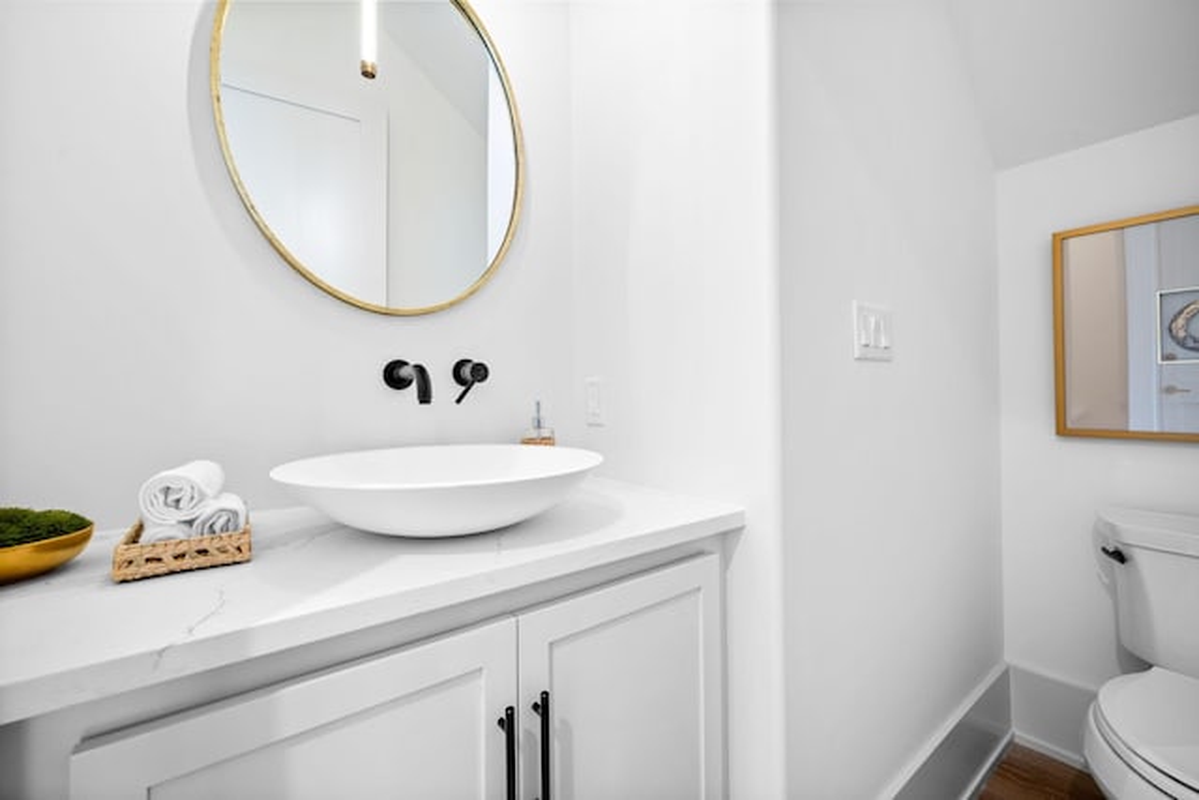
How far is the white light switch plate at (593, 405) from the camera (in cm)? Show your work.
Opposite edges: (593, 377), (593, 427)
Physical size ~ 12.4 cm
Apparent size = 427 - 377 = 50 px
Focal length ~ 520 px
Distance = focal length * physical size / apparent size = 520 * 12.4 / 50 = 129.0 cm
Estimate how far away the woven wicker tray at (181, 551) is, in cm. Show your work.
Opposite edges: (113, 555), (251, 532)
Physical size ~ 17.1 cm
Apparent size = sqrt((251 - 113)**2 + (555 - 532)**2) = 140 px
Distance = focal length * physical size / apparent size = 520 * 17.1 / 140 = 63.5 cm
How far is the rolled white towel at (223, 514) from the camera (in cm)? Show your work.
Opposite edges: (191, 523), (248, 523)
Physical size ~ 7.4 cm
Apparent size = 248 - 191 = 57 px
Distance = focal length * physical size / apparent size = 520 * 7.4 / 57 = 67.5 cm
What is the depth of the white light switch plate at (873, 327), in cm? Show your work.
Opposite edges: (871, 304), (873, 361)
Physical size ~ 12.3 cm
Apparent size = sqrt((873 - 871)**2 + (361 - 304)**2) = 57 px
Distance = focal length * physical size / apparent size = 520 * 12.3 / 57 = 112.2 cm
